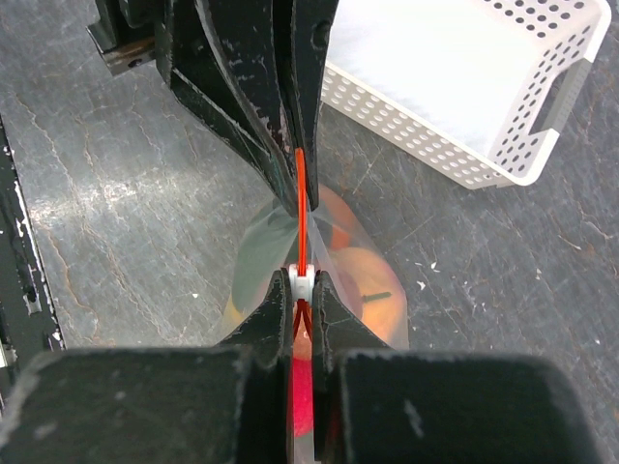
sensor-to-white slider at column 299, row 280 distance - 13.3 cm
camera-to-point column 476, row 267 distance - 41.3 cm
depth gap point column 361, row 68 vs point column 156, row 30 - 27.9 cm
